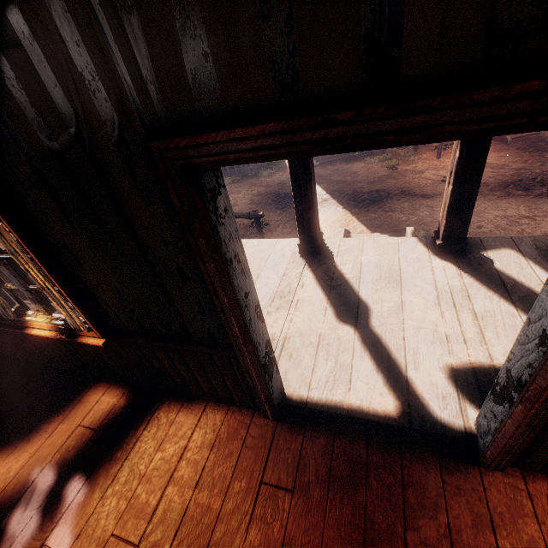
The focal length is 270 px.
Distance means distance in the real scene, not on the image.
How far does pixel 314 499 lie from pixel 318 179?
978 cm

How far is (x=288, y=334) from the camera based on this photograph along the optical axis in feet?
10.5

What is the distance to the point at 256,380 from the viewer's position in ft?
6.84

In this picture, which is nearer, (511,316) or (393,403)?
(393,403)

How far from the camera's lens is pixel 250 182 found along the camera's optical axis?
11.3m

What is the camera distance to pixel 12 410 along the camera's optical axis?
305cm

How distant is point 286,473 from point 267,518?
0.29 metres

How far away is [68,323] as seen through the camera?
2.57 meters

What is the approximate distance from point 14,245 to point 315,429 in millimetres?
2713

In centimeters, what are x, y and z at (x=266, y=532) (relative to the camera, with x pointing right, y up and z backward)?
(-5, -175, -185)

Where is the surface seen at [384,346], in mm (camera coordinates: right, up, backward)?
(1137, -742, -2811)

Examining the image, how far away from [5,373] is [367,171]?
34.7ft

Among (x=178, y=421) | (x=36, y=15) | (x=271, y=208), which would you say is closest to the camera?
(x=36, y=15)

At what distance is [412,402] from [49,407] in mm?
3707

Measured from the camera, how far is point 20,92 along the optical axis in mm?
1252

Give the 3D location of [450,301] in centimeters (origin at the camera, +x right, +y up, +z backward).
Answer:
(202, -32, -312)

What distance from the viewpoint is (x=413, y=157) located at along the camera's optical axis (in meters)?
9.98

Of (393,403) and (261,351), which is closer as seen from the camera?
(261,351)

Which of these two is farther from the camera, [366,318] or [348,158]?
[348,158]

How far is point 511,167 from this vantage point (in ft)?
26.2

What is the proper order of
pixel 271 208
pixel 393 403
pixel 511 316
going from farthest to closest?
pixel 271 208 → pixel 511 316 → pixel 393 403

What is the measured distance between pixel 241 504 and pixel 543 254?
14.3ft

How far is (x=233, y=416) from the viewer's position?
99.8 inches
